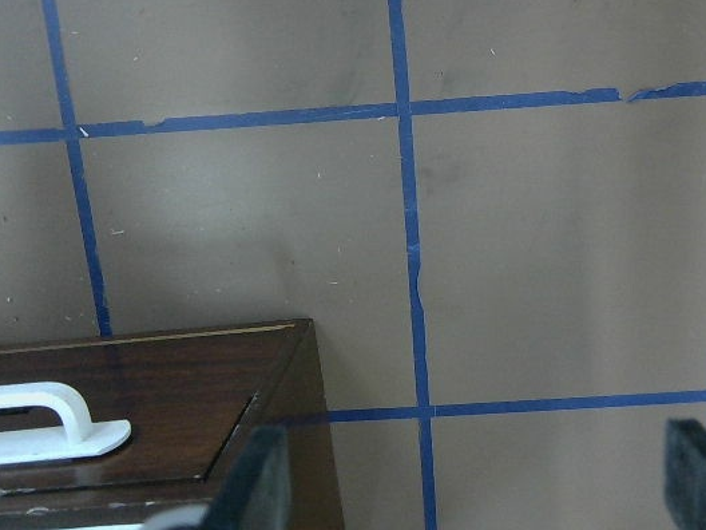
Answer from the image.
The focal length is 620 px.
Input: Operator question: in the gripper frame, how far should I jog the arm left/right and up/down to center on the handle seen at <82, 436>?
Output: It's 0.191 m to the left and 0.076 m down.
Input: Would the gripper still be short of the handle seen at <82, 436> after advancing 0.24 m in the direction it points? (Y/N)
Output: N
